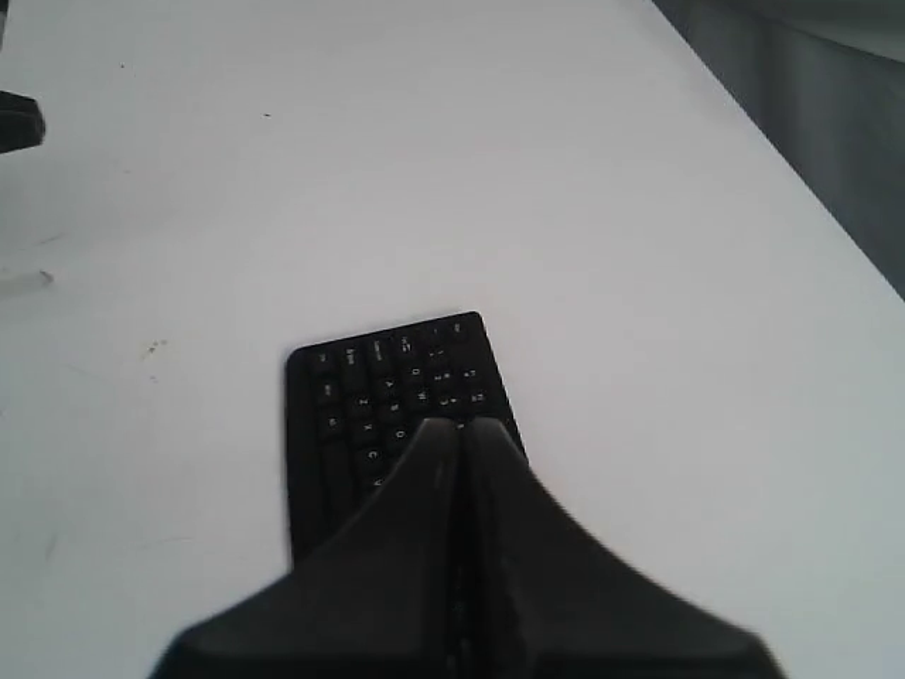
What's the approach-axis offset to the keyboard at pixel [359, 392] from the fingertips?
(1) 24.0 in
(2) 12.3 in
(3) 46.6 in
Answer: 2
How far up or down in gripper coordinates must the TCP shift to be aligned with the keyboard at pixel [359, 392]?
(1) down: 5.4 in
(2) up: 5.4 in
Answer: 1
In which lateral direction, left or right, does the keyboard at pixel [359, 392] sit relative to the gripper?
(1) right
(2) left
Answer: 2
